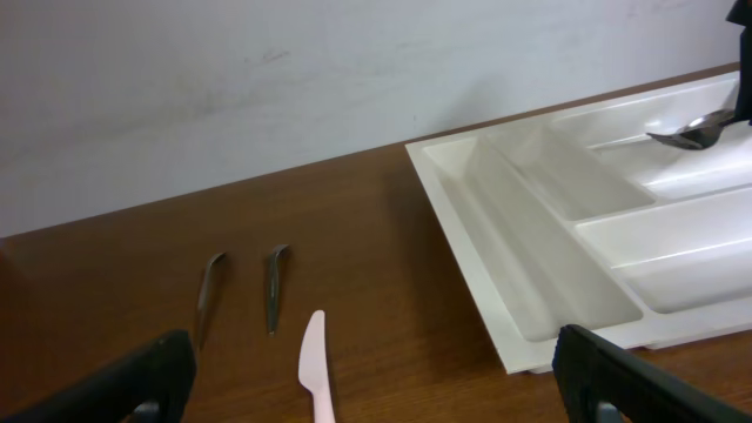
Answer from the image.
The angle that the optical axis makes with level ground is 33 deg.
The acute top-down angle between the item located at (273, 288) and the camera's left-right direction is 85 deg.
